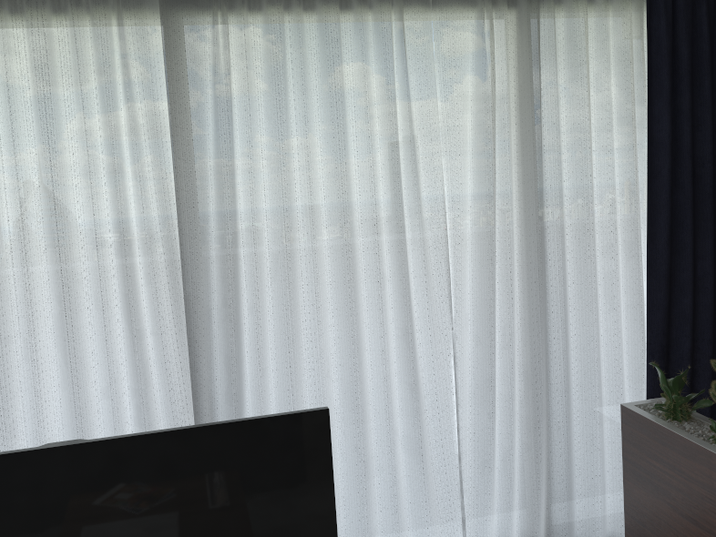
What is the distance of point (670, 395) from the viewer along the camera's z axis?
2671 mm

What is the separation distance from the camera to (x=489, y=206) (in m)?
3.38

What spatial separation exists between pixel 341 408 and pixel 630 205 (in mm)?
1569

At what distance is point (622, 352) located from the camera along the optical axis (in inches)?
145

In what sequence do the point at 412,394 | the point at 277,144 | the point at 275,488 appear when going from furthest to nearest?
1. the point at 412,394
2. the point at 277,144
3. the point at 275,488

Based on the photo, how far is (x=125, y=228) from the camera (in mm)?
3088

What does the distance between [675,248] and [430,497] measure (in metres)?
1.57

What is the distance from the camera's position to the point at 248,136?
3158mm

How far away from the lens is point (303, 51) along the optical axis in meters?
3.17

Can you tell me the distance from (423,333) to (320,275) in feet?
1.72

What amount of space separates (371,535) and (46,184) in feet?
6.39

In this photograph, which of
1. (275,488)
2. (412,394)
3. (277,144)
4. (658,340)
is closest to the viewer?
(275,488)

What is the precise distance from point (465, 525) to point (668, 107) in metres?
2.05

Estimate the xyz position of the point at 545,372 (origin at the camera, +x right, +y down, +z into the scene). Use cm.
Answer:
(83, 46, 360)

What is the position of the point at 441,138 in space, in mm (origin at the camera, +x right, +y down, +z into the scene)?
(352, -548, 3364)

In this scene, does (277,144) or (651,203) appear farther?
(651,203)

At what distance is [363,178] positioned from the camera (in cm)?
332

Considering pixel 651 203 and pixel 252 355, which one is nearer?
pixel 252 355

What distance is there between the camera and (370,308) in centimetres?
340

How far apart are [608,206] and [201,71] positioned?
1858 millimetres

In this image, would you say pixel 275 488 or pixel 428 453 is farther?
pixel 428 453

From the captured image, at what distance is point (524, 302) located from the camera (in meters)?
3.56

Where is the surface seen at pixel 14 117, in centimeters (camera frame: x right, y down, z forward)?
(-127, -56, 298)
